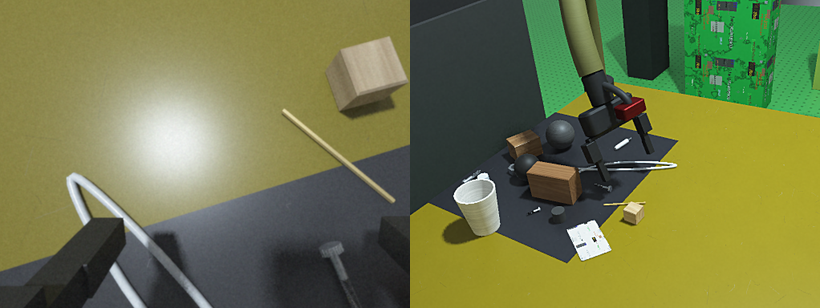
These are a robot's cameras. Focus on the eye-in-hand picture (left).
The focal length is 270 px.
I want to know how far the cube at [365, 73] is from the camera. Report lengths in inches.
5.2 in
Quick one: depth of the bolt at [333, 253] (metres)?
0.133 m
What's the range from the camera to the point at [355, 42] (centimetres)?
16.3 cm
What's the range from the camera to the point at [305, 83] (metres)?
0.162 m
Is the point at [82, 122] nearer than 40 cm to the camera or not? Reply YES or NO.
YES
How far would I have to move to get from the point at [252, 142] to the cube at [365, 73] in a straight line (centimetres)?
6.9 cm
